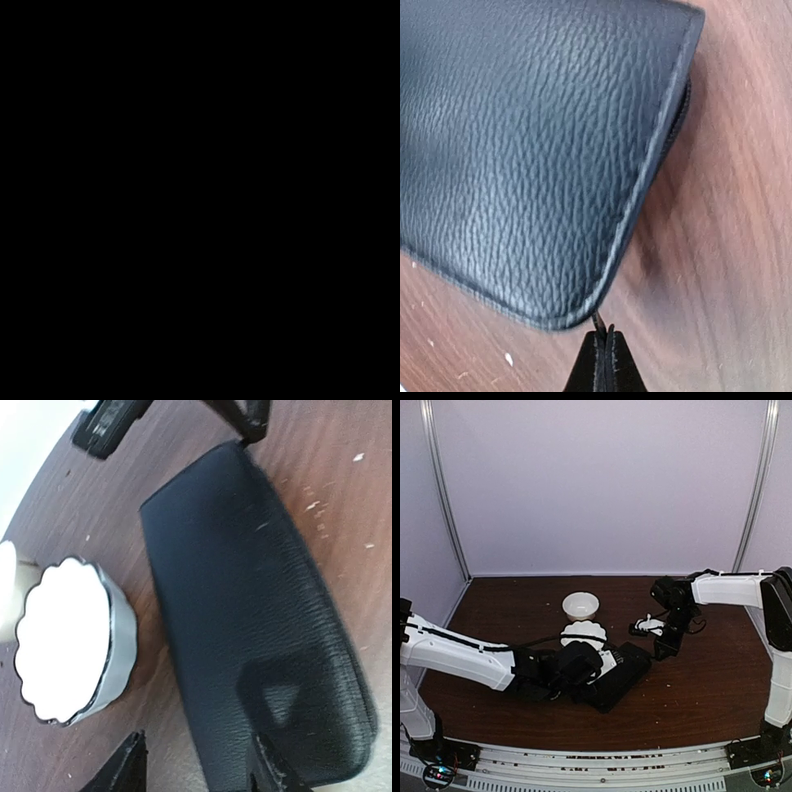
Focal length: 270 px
1. Estimate the camera's range to the black case at [252, 620]. Tell me briefly.
Around 146 mm.
2. Could you work out the distance between the point at [271, 689] and the point at [301, 514]? Tell me briefly.
Around 121 mm, point to point.
3. Which is closer to where the photo was taken from, the point at [301, 514] or the point at [271, 689]? Tell me briefly.
It looks like the point at [271, 689] is nearer.
4. Estimate the distance between the camera and the point at [200, 626]. Tell me briefly.
164 mm from the camera.
5. Quick one: how much further out is the point at [62, 512] than the point at [180, 682]? Tell me briefly.
Roughly 163 mm farther from the camera.
6. Guess how far the point at [15, 541] is from the lens. Tell me briefly.
Depth: 387 mm.
7. Tell me the distance from the viewpoint to the point at [163, 744]. Tell me briefly.
About 179 mm from the camera.
